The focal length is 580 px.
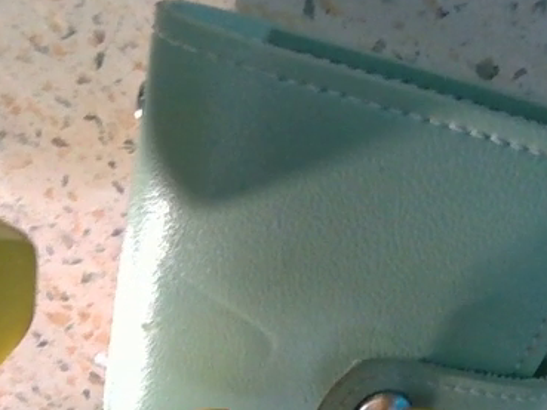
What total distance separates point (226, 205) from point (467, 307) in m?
0.042

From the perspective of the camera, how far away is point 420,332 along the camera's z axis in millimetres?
93

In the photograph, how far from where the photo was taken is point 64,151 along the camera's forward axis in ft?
0.372

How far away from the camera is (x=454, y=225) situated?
86 millimetres

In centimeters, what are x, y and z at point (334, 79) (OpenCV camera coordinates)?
(0.8, -1.7, 8.0)

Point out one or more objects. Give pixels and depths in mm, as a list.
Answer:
- card holder (350, 262): 90 mm

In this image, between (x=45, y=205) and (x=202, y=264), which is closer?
(x=202, y=264)

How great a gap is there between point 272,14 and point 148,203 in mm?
37

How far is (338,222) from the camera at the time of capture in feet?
0.287

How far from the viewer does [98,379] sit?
13.6 cm

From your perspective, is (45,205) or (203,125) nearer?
(203,125)

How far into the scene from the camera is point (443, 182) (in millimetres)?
83

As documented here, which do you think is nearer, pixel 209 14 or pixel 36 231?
pixel 209 14

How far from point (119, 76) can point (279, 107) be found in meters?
0.038

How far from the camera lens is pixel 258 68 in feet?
0.263

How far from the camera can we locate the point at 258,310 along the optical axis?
0.313 feet

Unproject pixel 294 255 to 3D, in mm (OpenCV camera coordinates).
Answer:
(3, 8, 90)

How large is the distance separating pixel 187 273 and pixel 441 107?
0.047 m
